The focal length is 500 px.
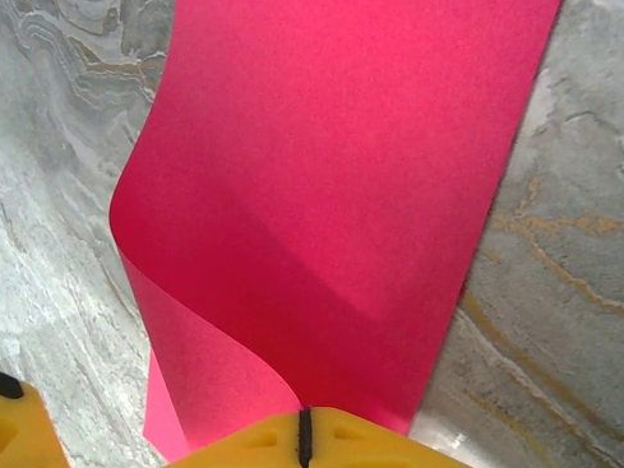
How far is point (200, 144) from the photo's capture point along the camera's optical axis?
130 mm

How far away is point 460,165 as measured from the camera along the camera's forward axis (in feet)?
0.286

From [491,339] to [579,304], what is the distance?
1.6 cm

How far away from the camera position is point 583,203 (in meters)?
0.076

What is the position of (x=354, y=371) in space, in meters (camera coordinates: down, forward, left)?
(0.031, 0.110, -0.009)

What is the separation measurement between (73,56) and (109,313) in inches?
3.64

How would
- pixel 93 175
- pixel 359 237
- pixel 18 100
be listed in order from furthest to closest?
1. pixel 18 100
2. pixel 93 175
3. pixel 359 237

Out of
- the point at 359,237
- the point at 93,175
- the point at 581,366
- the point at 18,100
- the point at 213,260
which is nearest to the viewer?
the point at 581,366

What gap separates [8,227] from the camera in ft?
0.792

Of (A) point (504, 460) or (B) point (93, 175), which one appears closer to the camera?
(A) point (504, 460)

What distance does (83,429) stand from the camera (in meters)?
0.221

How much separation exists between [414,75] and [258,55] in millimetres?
40

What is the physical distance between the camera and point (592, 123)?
0.243ft

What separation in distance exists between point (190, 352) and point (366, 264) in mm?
61

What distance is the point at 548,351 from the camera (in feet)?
0.273

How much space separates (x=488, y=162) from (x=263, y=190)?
0.176 ft

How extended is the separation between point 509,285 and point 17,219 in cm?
22.6

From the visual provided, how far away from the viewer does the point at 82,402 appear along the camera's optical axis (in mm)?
217

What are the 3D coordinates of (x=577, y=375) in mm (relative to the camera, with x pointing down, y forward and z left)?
(23, 81, -43)

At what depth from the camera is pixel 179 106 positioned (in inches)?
5.26

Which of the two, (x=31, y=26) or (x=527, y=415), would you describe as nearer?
(x=527, y=415)

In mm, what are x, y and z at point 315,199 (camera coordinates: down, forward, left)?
(-7, 109, -1)

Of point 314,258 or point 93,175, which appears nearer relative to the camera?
point 314,258
